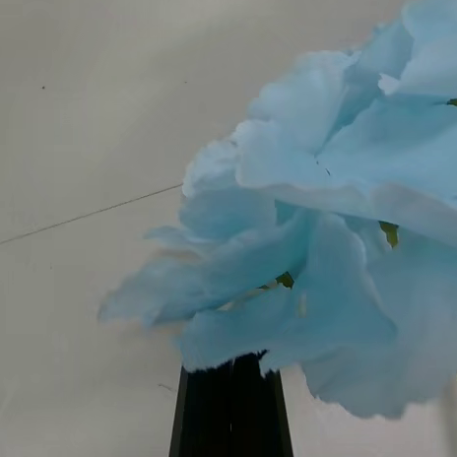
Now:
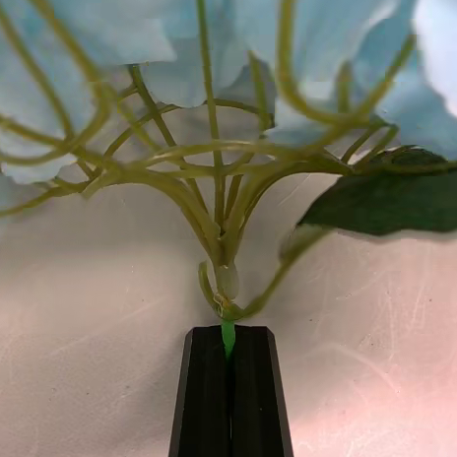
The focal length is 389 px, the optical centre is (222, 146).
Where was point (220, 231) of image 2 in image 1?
out of view
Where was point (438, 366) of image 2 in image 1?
out of view
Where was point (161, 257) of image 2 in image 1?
out of view
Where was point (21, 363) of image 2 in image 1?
out of view
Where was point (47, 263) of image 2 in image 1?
out of view
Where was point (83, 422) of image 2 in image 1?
out of view
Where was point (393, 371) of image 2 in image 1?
out of view
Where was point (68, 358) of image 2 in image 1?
out of view
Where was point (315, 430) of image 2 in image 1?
out of view
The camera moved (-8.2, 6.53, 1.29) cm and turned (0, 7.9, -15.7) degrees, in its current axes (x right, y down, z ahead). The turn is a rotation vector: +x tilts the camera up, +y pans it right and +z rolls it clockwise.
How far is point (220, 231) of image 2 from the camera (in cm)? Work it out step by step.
Same point in image 1: out of view, so can't triangulate
Estimated depth ≈ 10.0 cm
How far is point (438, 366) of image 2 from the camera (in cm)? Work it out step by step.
Same point in image 1: out of view, so can't triangulate
Estimated depth ≈ 11.2 cm
